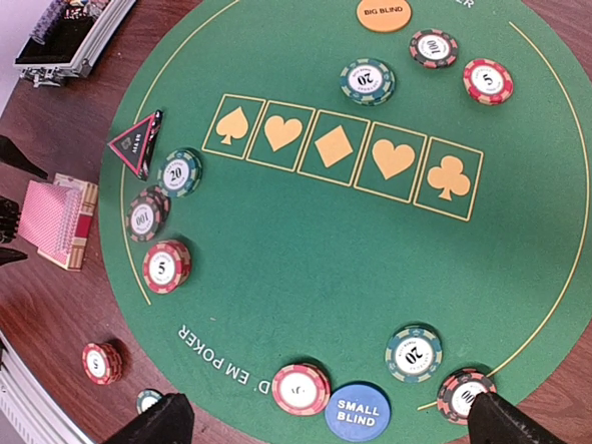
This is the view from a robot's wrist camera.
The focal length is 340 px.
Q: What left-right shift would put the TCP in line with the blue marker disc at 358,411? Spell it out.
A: Two centimetres to the right
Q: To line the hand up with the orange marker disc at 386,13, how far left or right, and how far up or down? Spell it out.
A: Five centimetres to the right, seventeen centimetres up
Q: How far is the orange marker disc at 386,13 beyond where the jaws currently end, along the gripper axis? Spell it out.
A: Twenty-five centimetres
